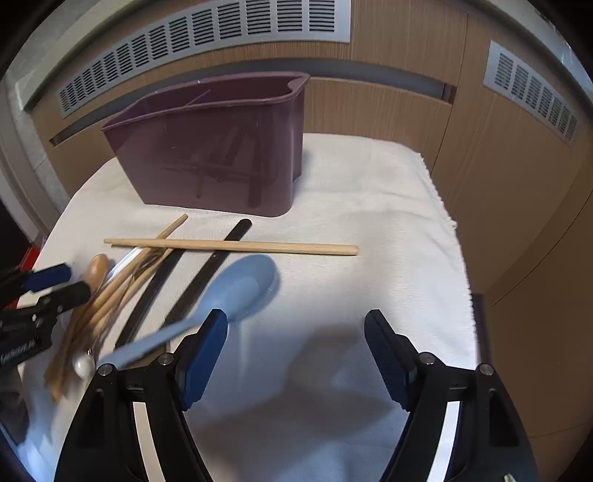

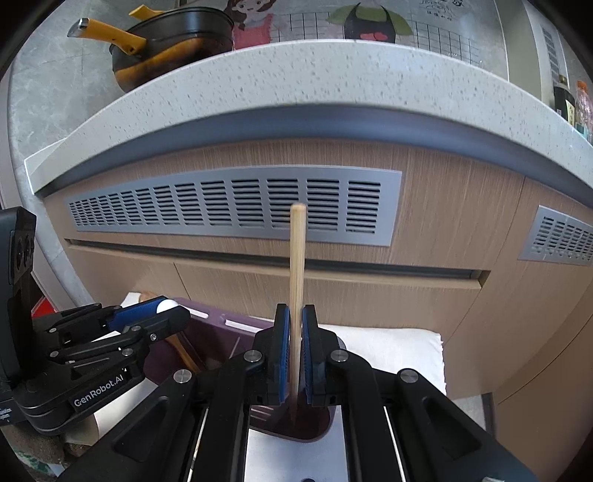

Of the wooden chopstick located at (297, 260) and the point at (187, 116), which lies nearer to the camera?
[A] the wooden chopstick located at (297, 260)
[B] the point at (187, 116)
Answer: A
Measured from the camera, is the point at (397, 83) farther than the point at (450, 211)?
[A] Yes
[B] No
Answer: B
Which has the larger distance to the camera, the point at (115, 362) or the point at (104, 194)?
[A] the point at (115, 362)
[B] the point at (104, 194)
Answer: B
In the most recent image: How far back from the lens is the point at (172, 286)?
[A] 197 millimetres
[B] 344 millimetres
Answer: B
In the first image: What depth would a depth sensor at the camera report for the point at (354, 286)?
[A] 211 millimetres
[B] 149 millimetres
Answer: B
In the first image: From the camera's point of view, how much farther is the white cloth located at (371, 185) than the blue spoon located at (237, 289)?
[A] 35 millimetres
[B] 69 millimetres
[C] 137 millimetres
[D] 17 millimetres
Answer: B
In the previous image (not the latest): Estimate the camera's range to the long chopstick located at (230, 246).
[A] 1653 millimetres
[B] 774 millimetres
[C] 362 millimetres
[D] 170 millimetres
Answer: D
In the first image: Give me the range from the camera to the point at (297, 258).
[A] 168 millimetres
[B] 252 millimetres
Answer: A
